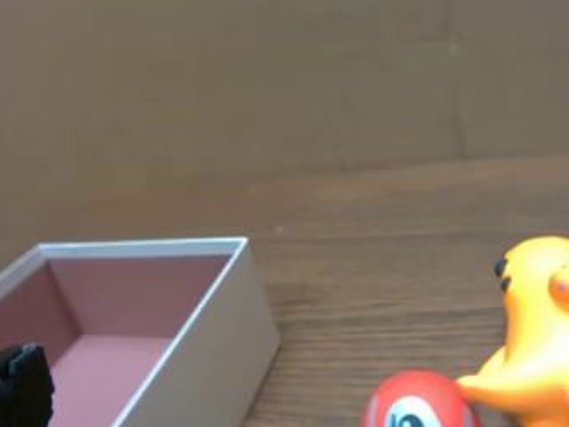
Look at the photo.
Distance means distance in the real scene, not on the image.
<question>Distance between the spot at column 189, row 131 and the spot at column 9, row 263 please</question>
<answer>266 mm</answer>
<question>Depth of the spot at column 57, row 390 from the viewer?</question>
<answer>435 mm</answer>
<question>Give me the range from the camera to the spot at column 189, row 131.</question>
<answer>731 mm</answer>
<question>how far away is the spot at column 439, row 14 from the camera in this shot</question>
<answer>542 mm</answer>
